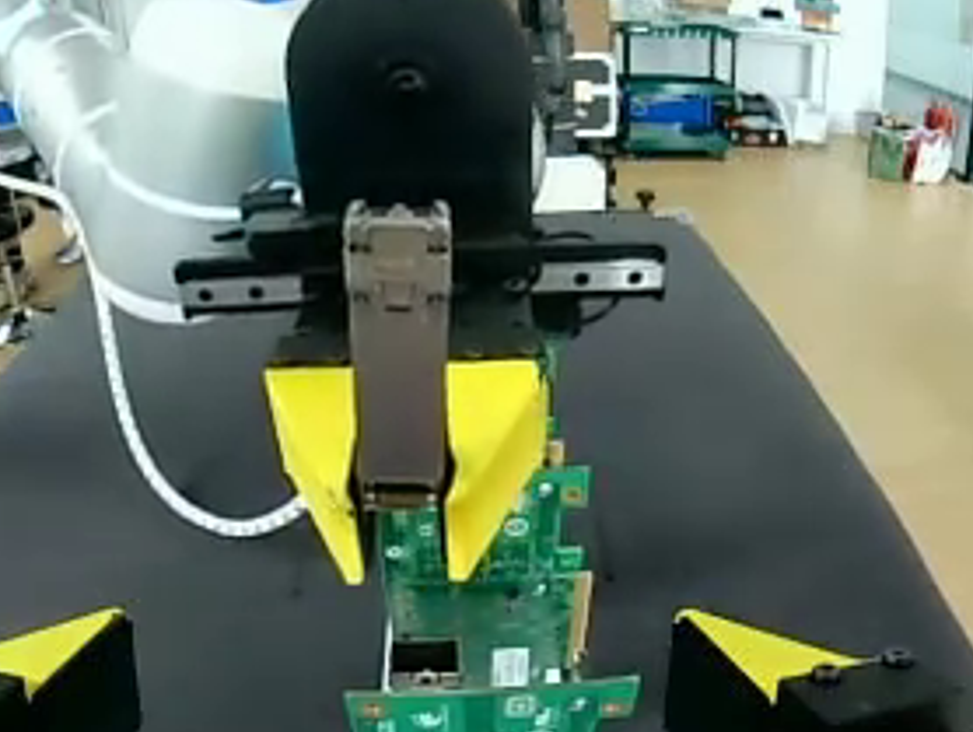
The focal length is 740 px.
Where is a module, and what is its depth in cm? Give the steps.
Position in the image: (397, 348)
Edges: (351, 357), (446, 357)
Size in the image = 446 − 351 = 95 px
True size ≈ 1.3 cm
Distance = focal length × true size ÷ size in the image = 740 × 1.3 ÷ 95 = 10.1 cm
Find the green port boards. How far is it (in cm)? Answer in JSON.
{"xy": [484, 723], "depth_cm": 15.2}
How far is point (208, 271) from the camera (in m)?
0.202
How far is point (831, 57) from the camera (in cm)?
397.7
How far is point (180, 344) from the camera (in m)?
0.625
